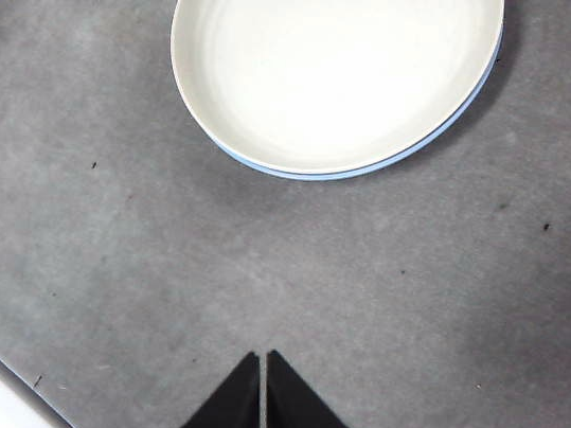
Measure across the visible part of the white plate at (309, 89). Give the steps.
Actual size ≈ 17.9 cm
Opposite edges: (179, 89), (478, 89)
Apparent size = 478 - 179 = 299 px
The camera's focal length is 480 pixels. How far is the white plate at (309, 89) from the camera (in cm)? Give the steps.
Distance from the camera = focal length × actual size / apparent size = 480 × 17.9 / 299 = 28.7 cm
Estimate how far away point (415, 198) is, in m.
0.28
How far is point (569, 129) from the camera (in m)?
0.27
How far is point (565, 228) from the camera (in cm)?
25.5
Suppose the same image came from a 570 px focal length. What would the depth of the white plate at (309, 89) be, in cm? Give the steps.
Distance from the camera = focal length × actual size / apparent size = 570 × 17.9 / 299 = 34.1 cm
